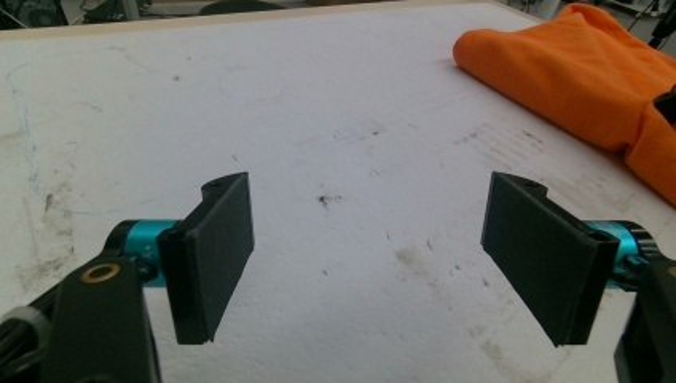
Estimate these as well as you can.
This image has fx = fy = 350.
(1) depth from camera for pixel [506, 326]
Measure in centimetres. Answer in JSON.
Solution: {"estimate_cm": 14.7}
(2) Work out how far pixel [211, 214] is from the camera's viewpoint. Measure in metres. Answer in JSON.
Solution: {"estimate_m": 0.080}
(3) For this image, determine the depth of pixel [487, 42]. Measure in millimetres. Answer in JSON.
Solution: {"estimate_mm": 299}
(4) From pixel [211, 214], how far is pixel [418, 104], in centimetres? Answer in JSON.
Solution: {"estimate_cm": 22.8}
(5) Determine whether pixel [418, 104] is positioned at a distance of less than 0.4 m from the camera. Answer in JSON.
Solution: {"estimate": true}
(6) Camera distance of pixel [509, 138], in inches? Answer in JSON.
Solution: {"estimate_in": 10.2}
